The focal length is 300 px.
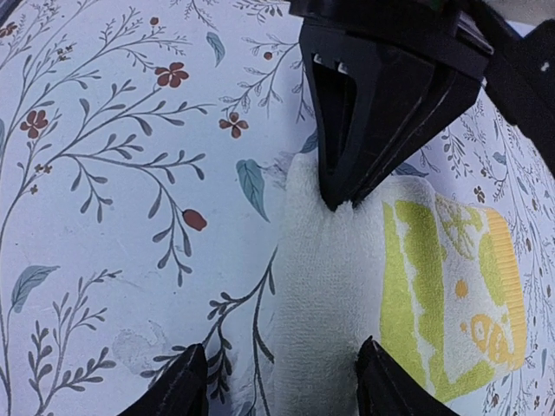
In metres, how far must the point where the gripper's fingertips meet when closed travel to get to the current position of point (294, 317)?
0.02

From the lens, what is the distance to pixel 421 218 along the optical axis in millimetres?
150

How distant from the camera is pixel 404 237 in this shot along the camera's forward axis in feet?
0.47

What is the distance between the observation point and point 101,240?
0.346 ft

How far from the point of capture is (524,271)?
0.702 ft

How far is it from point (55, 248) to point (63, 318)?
2.9cm

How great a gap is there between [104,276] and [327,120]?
113 millimetres

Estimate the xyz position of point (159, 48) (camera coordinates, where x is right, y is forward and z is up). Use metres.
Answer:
(-0.069, 0.145, 0.091)

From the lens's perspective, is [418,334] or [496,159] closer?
[418,334]

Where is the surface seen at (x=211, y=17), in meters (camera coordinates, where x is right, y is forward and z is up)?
(-0.046, 0.168, 0.127)

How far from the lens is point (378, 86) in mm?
77

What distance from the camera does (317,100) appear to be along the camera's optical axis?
0.12 meters

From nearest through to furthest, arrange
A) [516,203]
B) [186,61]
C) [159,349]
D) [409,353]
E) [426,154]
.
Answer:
1. [159,349]
2. [409,353]
3. [186,61]
4. [426,154]
5. [516,203]

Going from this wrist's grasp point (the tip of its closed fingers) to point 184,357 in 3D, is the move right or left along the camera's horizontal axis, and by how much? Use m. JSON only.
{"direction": "left", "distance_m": 0.030}

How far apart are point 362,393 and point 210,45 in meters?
0.19

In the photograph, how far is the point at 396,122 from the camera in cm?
8.9

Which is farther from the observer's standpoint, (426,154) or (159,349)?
(426,154)

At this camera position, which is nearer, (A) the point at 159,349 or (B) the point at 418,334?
(A) the point at 159,349

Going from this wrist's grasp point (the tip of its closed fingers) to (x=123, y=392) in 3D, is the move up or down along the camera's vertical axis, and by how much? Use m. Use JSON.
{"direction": "down", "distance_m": 0.020}

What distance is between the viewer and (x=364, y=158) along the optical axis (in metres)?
0.10

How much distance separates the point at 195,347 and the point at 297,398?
43 mm

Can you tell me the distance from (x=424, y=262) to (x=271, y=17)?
19.4 cm

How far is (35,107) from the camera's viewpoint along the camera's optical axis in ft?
0.35

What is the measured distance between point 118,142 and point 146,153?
15 mm

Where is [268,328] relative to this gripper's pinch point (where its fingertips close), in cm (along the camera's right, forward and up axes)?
(-0.6, 2.6, 0.0)

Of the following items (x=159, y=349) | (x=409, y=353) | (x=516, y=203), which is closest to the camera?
(x=159, y=349)

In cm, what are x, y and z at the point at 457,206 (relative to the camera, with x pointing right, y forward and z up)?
(11.9, 17.3, 0.0)
